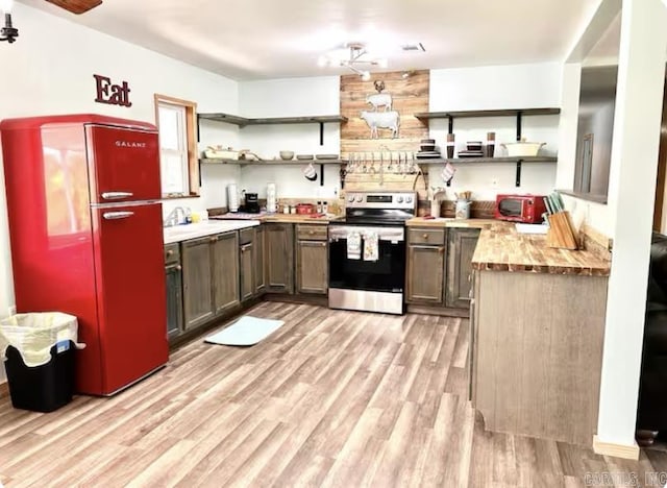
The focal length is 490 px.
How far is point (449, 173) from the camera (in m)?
4.98
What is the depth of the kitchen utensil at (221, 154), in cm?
500.0
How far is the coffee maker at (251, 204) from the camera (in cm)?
552.0
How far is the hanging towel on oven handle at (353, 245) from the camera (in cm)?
474.2
